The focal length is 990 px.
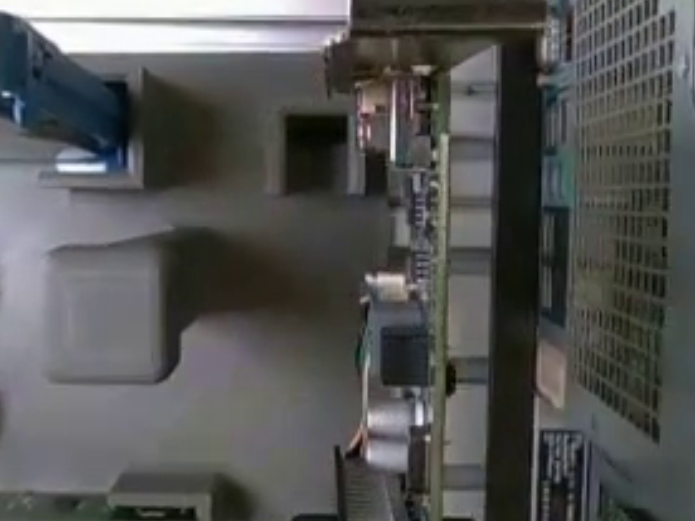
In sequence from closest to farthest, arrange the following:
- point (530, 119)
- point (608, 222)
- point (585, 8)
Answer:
point (608, 222)
point (585, 8)
point (530, 119)

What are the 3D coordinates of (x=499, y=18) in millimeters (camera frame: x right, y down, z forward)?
(18, -29, 120)

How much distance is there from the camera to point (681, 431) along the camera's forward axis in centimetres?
20.0

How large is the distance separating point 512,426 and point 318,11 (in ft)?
0.526

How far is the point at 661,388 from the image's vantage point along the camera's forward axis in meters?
0.213

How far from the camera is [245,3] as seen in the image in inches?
13.87

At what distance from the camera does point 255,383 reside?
13.79 inches

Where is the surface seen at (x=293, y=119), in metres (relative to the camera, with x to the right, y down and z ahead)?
(-0.017, -0.044, 0.310)

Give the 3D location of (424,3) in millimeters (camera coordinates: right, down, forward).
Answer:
(9, -31, 120)

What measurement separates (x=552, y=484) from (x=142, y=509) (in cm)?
14.1

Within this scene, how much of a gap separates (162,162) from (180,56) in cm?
4.0

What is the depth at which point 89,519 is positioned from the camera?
0.334 metres

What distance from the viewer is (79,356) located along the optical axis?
20.8 centimetres

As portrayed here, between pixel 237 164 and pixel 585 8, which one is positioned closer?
pixel 585 8

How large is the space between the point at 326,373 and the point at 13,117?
16.6 cm

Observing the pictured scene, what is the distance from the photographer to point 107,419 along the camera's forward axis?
1.148ft

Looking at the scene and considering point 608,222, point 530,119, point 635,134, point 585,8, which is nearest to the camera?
point 635,134

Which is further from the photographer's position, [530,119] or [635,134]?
[530,119]

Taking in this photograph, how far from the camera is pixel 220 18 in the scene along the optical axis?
0.352 metres

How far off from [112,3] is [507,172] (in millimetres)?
152

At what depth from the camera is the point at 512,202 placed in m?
0.338

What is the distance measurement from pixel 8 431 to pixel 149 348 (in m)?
0.167

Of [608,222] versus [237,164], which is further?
[237,164]
